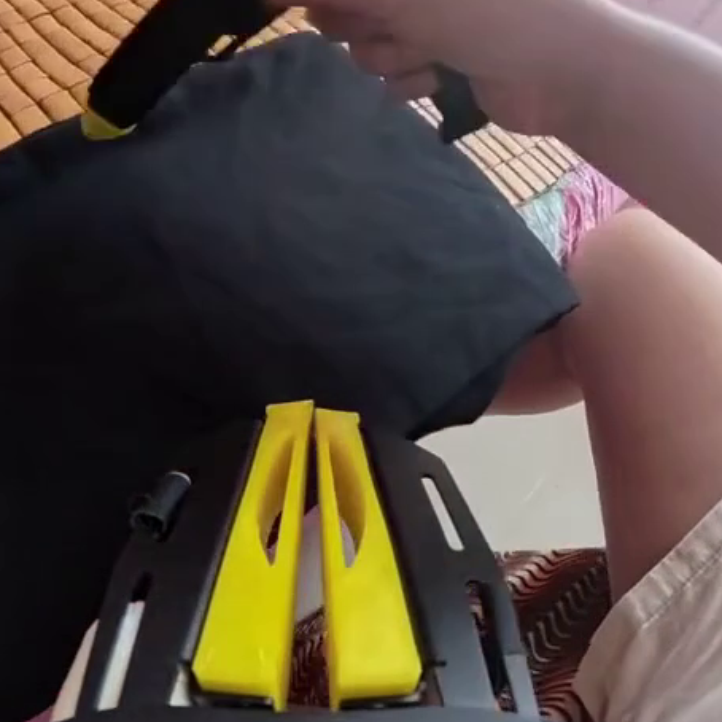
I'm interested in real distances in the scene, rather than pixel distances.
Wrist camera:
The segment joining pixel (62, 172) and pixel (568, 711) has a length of 47.4 cm.
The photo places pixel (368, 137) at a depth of 31.8 cm.
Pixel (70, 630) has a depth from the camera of 13.7 cm.
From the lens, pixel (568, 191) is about 41.8 cm away.
